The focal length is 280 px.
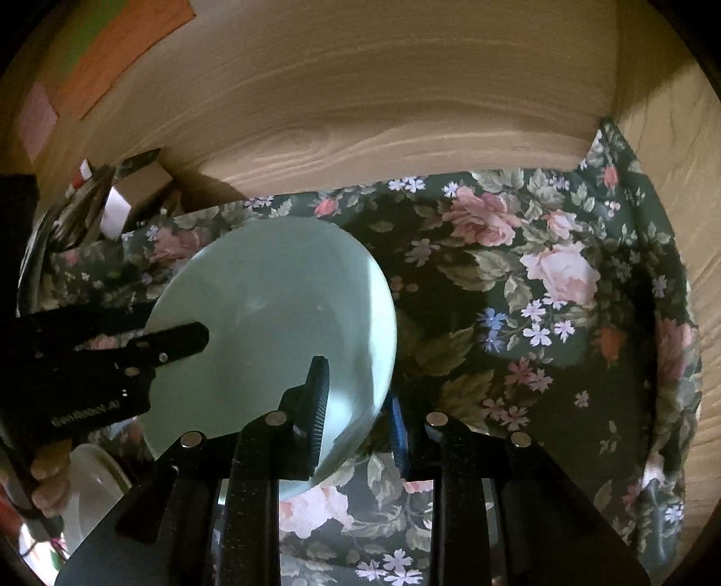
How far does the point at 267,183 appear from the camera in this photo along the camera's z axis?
243 millimetres

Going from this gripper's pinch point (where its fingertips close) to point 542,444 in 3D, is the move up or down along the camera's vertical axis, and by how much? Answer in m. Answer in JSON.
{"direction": "down", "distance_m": 0.034}

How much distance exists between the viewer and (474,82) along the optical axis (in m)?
0.14

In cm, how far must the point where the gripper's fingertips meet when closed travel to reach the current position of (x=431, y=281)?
7.5

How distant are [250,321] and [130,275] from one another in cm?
17.1

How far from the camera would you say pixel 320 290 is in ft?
0.51

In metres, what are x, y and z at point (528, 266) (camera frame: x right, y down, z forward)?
(0.112, -0.021, 0.154)

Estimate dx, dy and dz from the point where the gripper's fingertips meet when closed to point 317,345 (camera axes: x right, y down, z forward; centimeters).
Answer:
(-2.1, -1.1, 2.1)

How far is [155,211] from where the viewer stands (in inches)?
8.22

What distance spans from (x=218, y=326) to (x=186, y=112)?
0.19 m

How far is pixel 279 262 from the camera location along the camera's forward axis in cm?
15.6

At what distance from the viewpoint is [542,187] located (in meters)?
0.18

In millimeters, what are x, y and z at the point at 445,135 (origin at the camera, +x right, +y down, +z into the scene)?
(72, -131, 186)

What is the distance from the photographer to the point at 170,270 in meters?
0.23

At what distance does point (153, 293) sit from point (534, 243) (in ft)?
1.08

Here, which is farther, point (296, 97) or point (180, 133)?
point (180, 133)

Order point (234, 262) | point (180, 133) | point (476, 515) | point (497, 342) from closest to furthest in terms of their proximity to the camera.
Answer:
point (476, 515)
point (497, 342)
point (234, 262)
point (180, 133)

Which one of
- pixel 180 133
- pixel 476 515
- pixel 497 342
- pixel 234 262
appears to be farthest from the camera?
pixel 180 133

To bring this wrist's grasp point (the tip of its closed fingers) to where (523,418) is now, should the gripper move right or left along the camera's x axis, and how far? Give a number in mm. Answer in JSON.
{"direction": "right", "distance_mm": 82}

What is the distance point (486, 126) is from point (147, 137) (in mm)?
314

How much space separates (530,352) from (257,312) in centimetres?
16.1

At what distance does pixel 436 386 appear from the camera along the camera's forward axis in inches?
5.14

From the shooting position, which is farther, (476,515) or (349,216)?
(349,216)

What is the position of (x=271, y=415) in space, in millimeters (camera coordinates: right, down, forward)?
(-26, 36, 78)

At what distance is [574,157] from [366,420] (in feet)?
0.87

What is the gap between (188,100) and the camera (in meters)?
0.16
